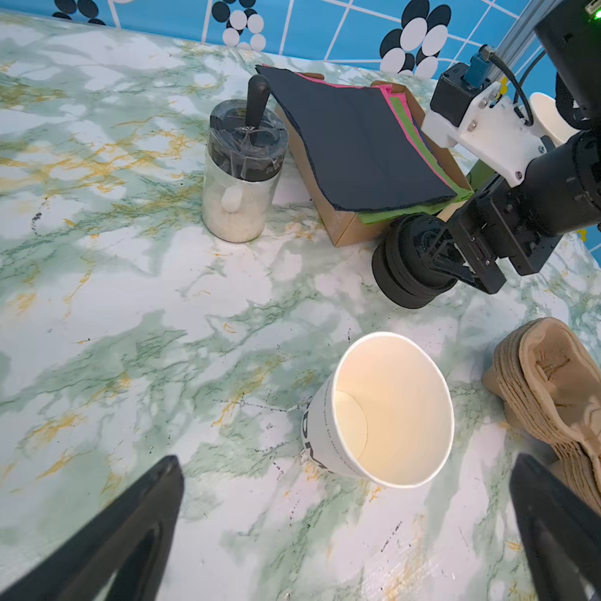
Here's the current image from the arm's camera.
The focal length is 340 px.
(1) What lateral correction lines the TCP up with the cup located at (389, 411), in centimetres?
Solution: right 4 centimetres
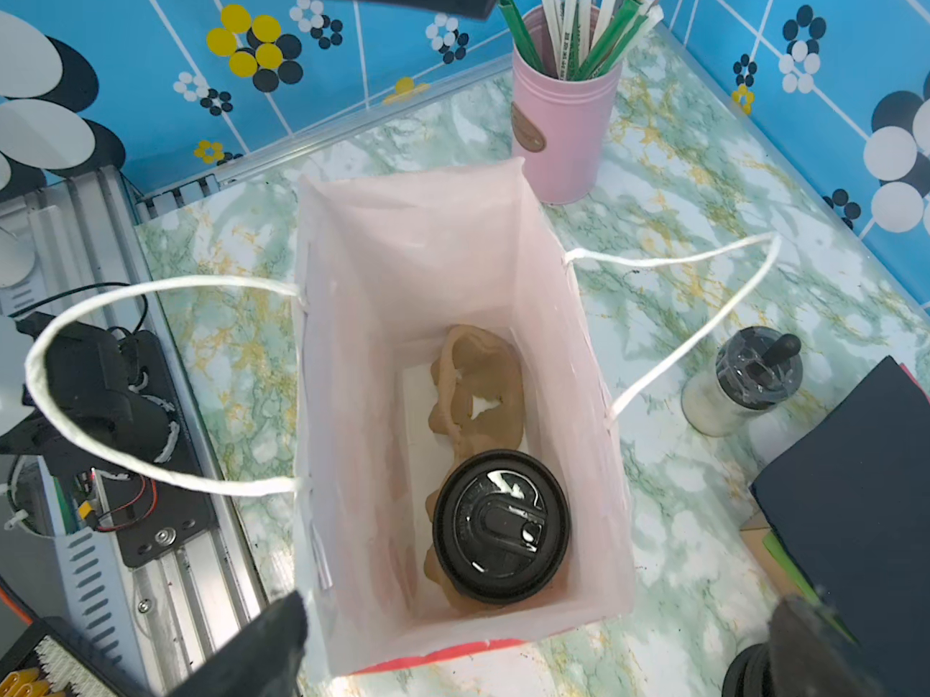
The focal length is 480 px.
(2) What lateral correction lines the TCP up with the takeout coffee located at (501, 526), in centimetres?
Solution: left 2 centimetres
